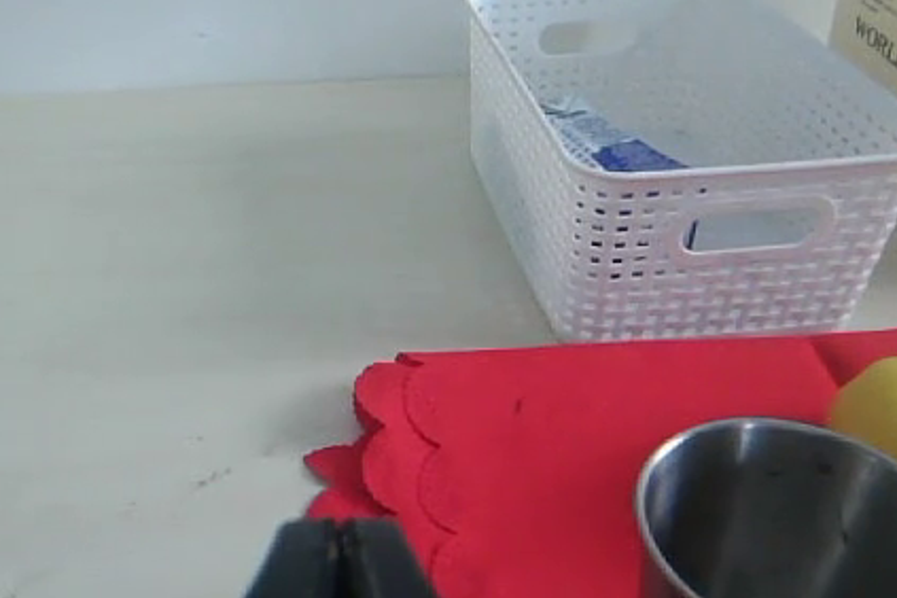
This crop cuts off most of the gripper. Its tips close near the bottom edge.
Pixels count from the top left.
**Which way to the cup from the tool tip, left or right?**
The answer is right.

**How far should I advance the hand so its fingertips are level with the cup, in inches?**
The cup: 5.8 inches.

